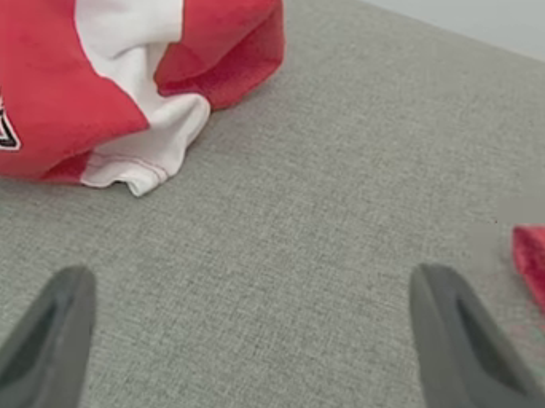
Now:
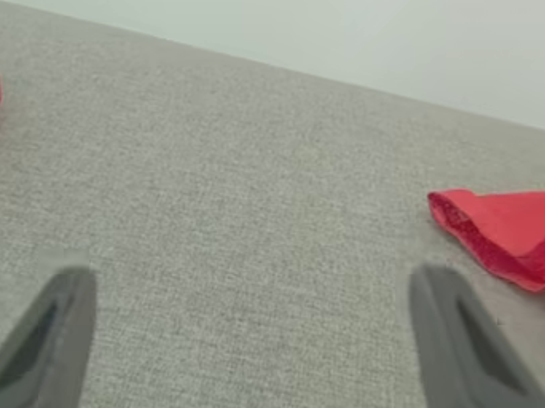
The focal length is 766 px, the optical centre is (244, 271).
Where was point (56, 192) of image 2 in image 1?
[331, 156]
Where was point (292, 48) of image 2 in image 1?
[526, 36]
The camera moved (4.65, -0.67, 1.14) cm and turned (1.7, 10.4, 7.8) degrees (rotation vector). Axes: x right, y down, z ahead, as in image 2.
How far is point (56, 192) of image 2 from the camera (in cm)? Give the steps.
Same point in image 1: (331, 156)
Lens distortion: small
With the camera's turn undone = (331, 156) rotated by (-1.7, -10.4, -7.8) degrees = (177, 178)
Shift in x = 177 - 56 = 121 px
Pixels from centre = 177 - 244 = -67 px
Depth = (focal length * move right - pixels from centre * move ahead) / shift = (766 * 4.65 - (-67) * 1.14) / 121 = (3561.9 - (-76.38)) / 121 = 3638.28 / 121 = 30.1 cm
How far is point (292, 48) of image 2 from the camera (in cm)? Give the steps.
Same point in image 1: (526, 36)
Lens distortion: small
With the camera's turn undone = (526, 36) rotated by (-1.7, -10.4, -7.8) degrees = (345, 45)
Shift in x = 345 - 292 = 53 px
Pixels from centre = 345 - 244 = 101 px
Depth = (focal length * move right - pixels from centre * move ahead) / shift = (766 * 4.65 - 101 * 1.14) / 53 = (3561.9 - 115.14) / 53 = 3446.76 / 53 = 65.0 cm
